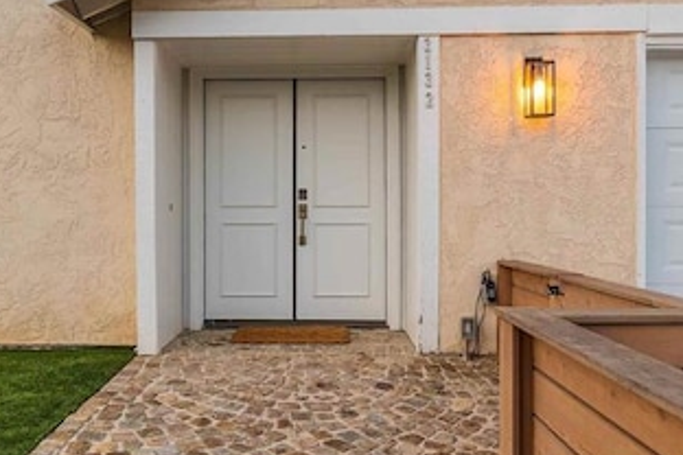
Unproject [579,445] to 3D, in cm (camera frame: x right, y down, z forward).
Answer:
(64, 58, 163)

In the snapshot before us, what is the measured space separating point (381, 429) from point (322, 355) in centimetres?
147

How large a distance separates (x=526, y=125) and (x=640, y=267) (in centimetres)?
141

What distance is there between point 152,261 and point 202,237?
1087 millimetres

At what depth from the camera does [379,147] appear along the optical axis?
580 cm

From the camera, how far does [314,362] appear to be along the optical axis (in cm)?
454

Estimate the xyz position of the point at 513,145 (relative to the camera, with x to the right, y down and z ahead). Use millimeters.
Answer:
(1342, -649, 4695)

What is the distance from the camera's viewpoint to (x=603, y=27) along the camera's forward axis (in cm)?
461

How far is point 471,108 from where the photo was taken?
15.4 ft

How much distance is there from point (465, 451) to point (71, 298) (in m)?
3.57

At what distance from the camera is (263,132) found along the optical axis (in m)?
5.78

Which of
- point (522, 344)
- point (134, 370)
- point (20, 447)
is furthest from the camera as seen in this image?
point (134, 370)

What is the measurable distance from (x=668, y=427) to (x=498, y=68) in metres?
3.85

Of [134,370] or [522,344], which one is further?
[134,370]

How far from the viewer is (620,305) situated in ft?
9.20

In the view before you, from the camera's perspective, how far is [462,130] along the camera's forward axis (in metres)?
4.69

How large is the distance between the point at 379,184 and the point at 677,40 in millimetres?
2701

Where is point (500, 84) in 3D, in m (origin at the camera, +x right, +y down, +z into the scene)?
(1.24, -1.13, 4.68)

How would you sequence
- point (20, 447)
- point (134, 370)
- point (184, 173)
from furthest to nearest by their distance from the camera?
point (184, 173)
point (134, 370)
point (20, 447)

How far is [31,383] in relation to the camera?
13.3 ft

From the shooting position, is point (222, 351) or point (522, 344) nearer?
point (522, 344)

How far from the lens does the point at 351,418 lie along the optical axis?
11.3ft

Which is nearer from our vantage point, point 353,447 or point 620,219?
point 353,447
